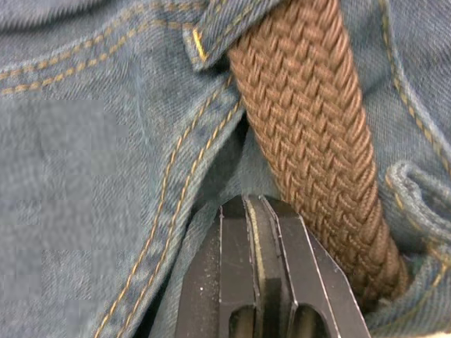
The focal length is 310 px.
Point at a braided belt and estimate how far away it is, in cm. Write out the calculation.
Location: (292, 64)
Opposite edges: (271, 169), (371, 144)
Size in pixels = √((371 − 271)² + (169 − 144)²) = 103 px
Physical size ≈ 2.6 cm
Distance from the camera = focal length × physical size ÷ size in pixels = 310 × 2.6 ÷ 103 = 7.8 cm
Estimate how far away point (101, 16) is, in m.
0.093
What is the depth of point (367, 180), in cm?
7.6
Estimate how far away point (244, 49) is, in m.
0.076
